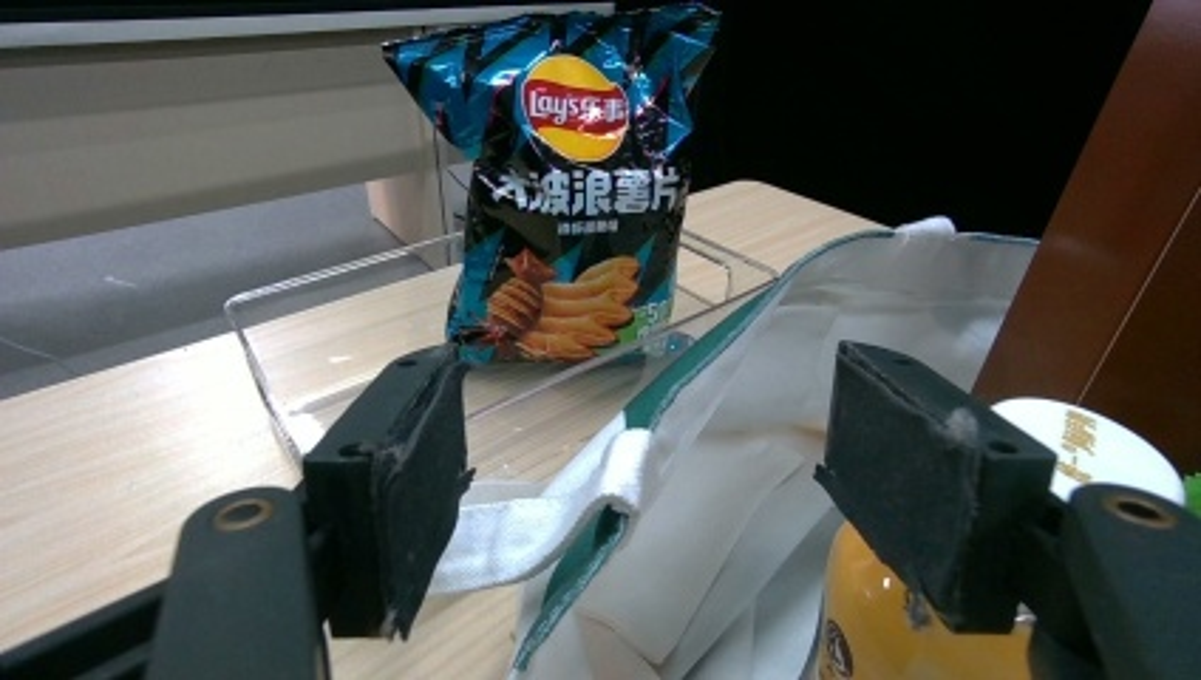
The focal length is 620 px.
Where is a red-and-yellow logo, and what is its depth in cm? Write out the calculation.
Pixel: (576, 106)
Edge pixels: (530, 70), (618, 146)
Span in pixels = sqrt((618 - 530)^2 + (146 - 70)^2) = 116 px
Actual span: about 5.7 cm
Distance from the camera = focal length * actual span / span in pixels = 620 * 5.7 / 116 = 30.5 cm
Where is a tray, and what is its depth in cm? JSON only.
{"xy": [332, 321], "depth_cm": 42.9}
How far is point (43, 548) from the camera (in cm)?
27.2
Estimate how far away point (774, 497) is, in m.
0.290
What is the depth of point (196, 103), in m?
1.246
